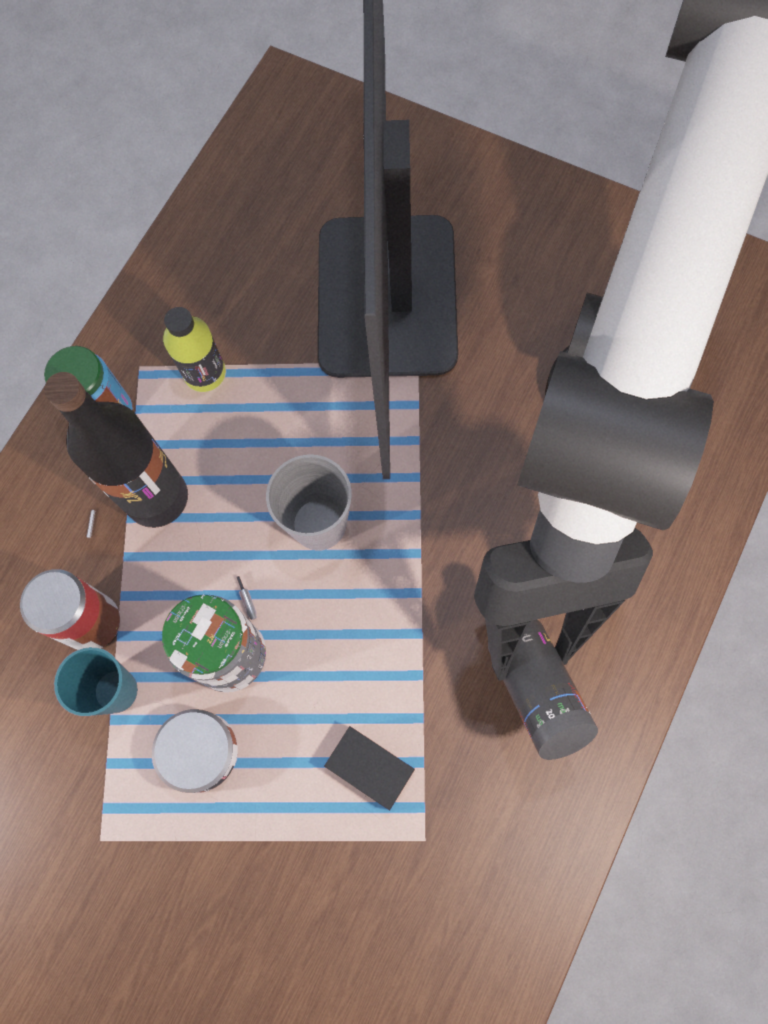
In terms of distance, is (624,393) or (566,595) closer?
(624,393)

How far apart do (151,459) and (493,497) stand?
1.269 feet

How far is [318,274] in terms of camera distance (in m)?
1.16

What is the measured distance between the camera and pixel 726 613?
1.65 meters

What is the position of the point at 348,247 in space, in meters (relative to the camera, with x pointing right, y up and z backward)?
(-0.044, 0.331, -1.164)

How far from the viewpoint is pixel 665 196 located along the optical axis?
2.118ft

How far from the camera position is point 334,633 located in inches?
40.60

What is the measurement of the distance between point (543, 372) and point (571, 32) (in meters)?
1.29

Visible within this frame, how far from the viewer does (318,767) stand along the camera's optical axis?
0.99 metres

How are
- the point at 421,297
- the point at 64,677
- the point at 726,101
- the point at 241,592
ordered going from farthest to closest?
1. the point at 421,297
2. the point at 241,592
3. the point at 64,677
4. the point at 726,101

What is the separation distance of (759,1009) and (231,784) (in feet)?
3.34

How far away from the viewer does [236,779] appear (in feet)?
3.24

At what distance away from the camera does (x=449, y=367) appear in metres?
1.11

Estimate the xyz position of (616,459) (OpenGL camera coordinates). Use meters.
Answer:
(0.161, 0.036, -0.644)

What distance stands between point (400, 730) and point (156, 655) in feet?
0.93

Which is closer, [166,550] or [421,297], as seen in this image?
[166,550]

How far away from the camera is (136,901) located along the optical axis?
0.96 m
